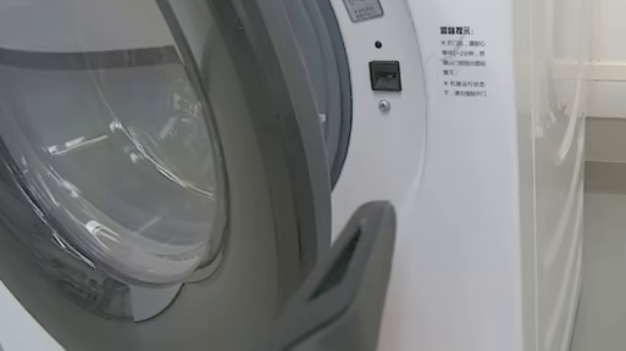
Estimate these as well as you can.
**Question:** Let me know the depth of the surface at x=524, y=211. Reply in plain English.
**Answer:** In camera coordinates, the surface at x=524, y=211 has a depth of 43 cm.

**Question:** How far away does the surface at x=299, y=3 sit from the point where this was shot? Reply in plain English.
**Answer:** Looking through the camera, the surface at x=299, y=3 is about 45 cm away.

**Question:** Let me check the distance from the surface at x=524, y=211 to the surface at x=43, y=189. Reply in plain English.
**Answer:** The direct distance between the surface at x=524, y=211 and the surface at x=43, y=189 works out to 44 cm.

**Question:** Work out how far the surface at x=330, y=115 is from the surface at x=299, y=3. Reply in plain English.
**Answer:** The 3D distance between the surface at x=330, y=115 and the surface at x=299, y=3 comes to 8 cm.

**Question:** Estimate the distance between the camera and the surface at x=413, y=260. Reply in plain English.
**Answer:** In this image, the depth of the surface at x=413, y=260 is roughly 47 cm.

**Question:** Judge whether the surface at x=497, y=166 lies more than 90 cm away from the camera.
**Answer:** no

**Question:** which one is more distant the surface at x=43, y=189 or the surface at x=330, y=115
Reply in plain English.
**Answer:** In terms of distance to the camera, between the surface at x=43, y=189 and the surface at x=330, y=115 the larger belongs to the surface at x=43, y=189.

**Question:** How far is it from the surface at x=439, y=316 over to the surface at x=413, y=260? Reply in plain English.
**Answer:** The surface at x=439, y=316 and the surface at x=413, y=260 sit about 6 cm from each other.

